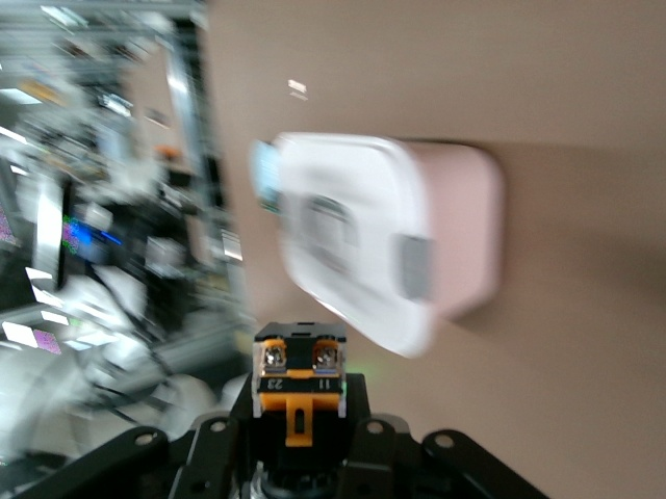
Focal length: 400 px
Please report the distance between the lens and the orange strip at pixel 300,375. Use millimetres. 122 mm.
what is distance of pixel 481,107 to the camera
Use millimetres. 448 mm.
What distance is there between pixel 444,149 and the orange strip at pixel 300,375? Use millimetres. 366 mm.
please estimate depth for pixel 348,243
Use millimetres. 463 mm.
